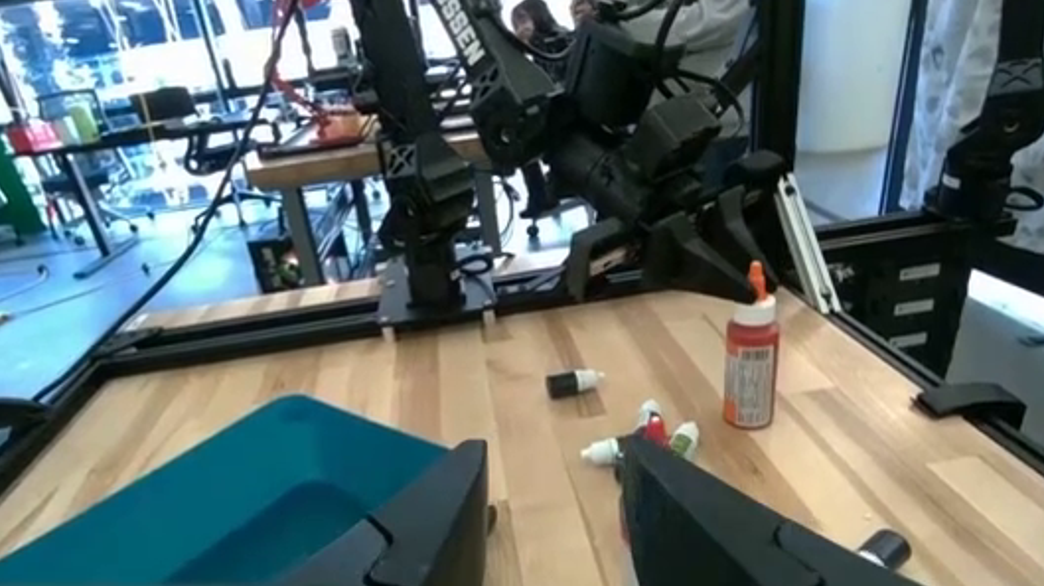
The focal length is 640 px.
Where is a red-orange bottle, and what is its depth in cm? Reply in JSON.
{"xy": [754, 324], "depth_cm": 42.3}
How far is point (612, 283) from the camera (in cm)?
68.2
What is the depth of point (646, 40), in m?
0.447
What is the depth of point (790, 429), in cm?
45.1
